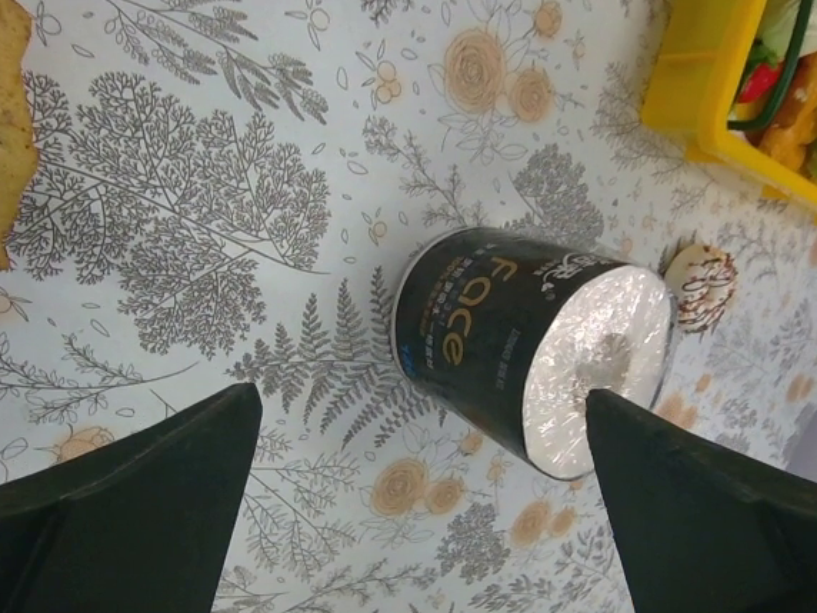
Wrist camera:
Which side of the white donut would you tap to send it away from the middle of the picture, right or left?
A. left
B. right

A

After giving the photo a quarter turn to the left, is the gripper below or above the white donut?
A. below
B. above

A

